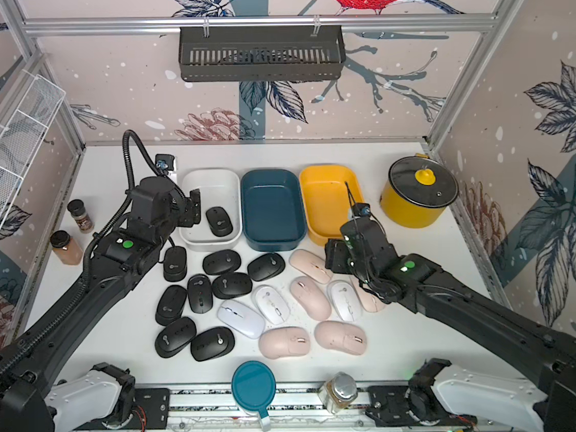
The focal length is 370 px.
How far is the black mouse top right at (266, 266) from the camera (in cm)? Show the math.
Edge pixels: (246, 273), (285, 260)
True size ≈ 10.1 cm
Size in the image = √((285 − 246)² + (273 − 260)²) = 41 px
Depth = focal length × true size ÷ size in the image = 370 × 10.1 ÷ 41 = 91.1 cm
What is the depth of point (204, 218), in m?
1.03
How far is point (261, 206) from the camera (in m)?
1.06
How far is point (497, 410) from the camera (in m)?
0.53
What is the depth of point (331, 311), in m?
0.87
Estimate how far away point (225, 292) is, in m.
0.89
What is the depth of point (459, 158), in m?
1.13
